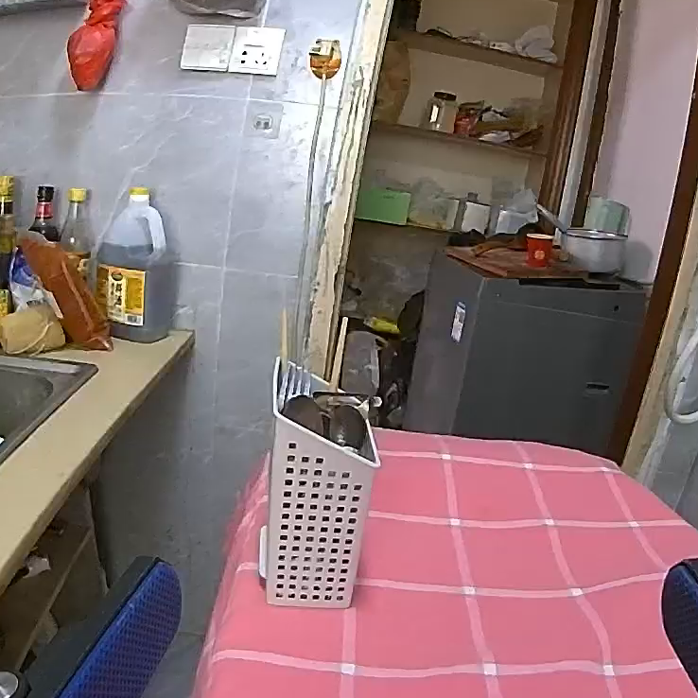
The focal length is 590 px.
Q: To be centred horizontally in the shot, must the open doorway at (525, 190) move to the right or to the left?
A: left
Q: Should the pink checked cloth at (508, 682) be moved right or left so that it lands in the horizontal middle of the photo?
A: left
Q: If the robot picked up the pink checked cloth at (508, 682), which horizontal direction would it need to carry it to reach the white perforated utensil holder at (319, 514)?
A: left
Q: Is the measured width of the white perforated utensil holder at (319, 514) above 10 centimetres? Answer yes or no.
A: no
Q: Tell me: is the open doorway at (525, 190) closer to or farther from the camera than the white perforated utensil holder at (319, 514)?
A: farther
